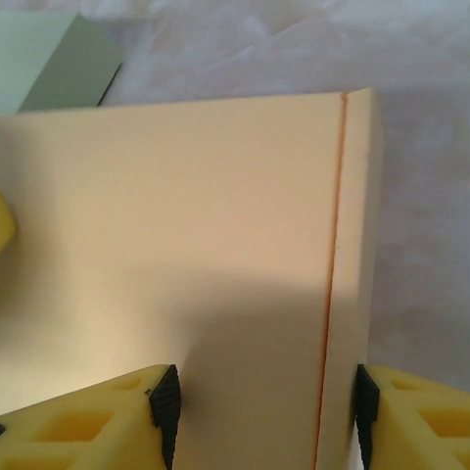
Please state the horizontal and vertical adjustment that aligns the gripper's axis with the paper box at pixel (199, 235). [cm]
left 1.8 centimetres / up 2.6 centimetres
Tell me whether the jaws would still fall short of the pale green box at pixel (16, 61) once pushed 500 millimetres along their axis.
no
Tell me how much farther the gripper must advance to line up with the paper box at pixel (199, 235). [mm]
29 millimetres
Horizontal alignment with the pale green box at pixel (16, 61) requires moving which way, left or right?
left
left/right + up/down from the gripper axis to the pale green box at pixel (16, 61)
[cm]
left 15.4 centimetres / up 6.9 centimetres
